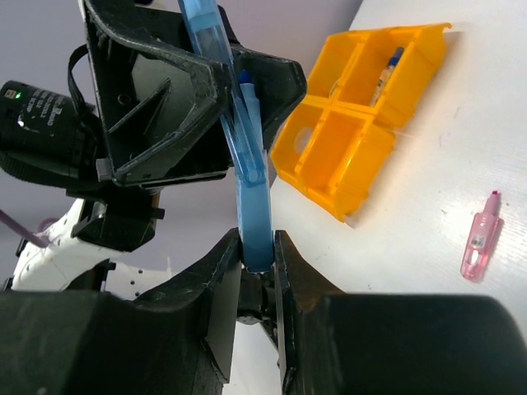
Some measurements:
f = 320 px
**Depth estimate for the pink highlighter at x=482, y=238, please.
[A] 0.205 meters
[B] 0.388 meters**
B

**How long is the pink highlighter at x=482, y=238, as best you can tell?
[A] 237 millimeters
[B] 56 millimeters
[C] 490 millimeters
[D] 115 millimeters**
D

